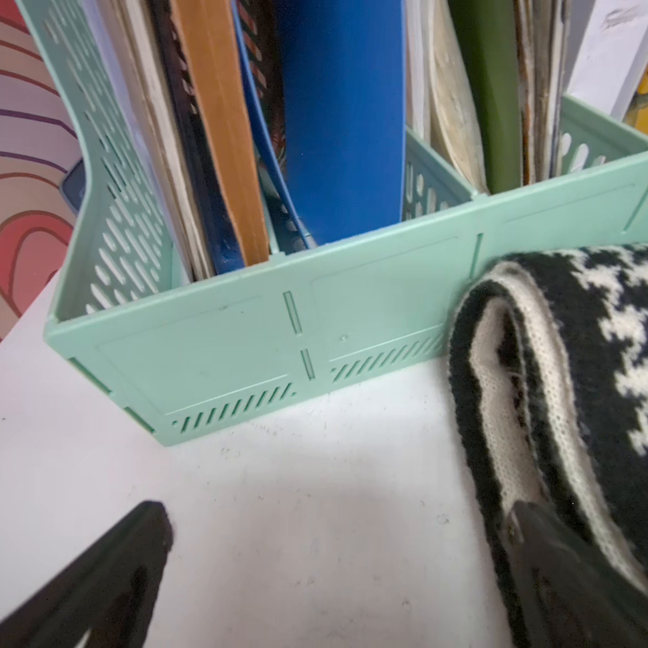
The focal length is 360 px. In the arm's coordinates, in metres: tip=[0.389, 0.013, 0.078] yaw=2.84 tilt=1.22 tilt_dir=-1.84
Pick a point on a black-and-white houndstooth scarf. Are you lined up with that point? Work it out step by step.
Black-and-white houndstooth scarf: pixel (608, 347)
Where the gripper would land if it went straight down: (352, 575)
Gap right in the image ~ 0.095 m
Gap up in the image ~ 0.049 m
Image right, in the arm's axes = (cos(yaw), sin(yaw)) = (cos(2.84), sin(2.84)) = (-0.955, 0.297)
Image up, in the arm's axes = (-sin(yaw), cos(yaw)) = (-0.297, -0.955)
Move = gap right * image right + gap up * image up = 0.095 * (-0.955, 0.297) + 0.049 * (-0.297, -0.955) = (-0.105, -0.019) m
Goal = tip + move = (0.389, 0.013) + (-0.105, -0.019) = (0.284, -0.006) m
Distance to move = sqrt((-0.105)**2 + (-0.019)**2) = 0.107 m
Lined up (within 0.02 m)? 0.107 >= 0.02, so no
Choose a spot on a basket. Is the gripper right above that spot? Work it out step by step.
Basket: pixel (201, 354)
Where the gripper would land if it went straight down: (352, 575)
Gap right in the image ~ -0.055 m
Gap up in the image ~ 0.062 m
Image right, in the arm's axes = (cos(yaw), sin(yaw)) = (cos(2.84), sin(2.84)) = (-0.955, 0.297)
Image up, in the arm's axes = (-sin(yaw), cos(yaw)) = (-0.297, -0.955)
Move = gap right * image right + gap up * image up = -0.055 * (-0.955, 0.297) + 0.062 * (-0.297, -0.955) = (0.034, -0.076) m
Goal = tip + move = (0.389, 0.013) + (0.034, -0.076) = (0.423, -0.063) m
Distance to move = sqrt(0.034**2 + (-0.076)**2) = 0.083 m
Lined up (within 0.02 m)? 0.083 >= 0.02, so no
